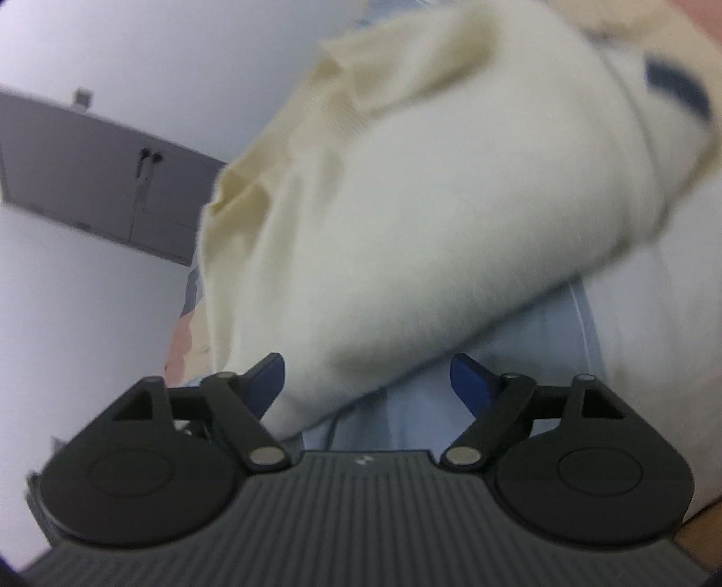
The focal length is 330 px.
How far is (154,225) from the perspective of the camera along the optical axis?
5.195 feet

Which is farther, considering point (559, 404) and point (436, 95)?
point (436, 95)

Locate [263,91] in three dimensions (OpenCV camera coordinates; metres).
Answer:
(-0.356, -0.681, 1.028)

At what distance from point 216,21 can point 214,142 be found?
53.5cm

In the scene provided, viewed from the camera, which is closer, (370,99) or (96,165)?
(370,99)

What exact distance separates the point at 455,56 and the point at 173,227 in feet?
5.94

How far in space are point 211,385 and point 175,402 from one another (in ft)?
0.04

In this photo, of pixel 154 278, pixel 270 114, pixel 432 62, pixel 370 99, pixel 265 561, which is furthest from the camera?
pixel 154 278

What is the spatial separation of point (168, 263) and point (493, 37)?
2123 millimetres

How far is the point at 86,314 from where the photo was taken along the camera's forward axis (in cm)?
136.6

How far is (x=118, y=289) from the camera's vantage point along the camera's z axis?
5.104ft

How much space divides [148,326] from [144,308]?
0.370ft

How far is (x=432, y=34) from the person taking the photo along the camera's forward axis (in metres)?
0.19

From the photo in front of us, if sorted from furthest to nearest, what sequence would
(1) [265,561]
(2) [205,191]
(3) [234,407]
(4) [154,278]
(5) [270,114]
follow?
1. (4) [154,278]
2. (2) [205,191]
3. (5) [270,114]
4. (3) [234,407]
5. (1) [265,561]

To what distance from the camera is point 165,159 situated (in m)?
1.23

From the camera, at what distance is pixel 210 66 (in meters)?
0.90

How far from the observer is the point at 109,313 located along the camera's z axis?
4.808 feet

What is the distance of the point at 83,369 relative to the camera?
124.2cm

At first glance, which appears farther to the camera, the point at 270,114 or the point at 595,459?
the point at 270,114

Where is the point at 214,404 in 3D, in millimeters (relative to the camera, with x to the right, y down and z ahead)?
(-38, 31, 76)

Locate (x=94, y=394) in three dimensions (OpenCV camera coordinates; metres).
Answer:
(-1.361, 0.566, 1.234)

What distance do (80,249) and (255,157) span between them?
6.236ft

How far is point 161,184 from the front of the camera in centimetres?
135.3
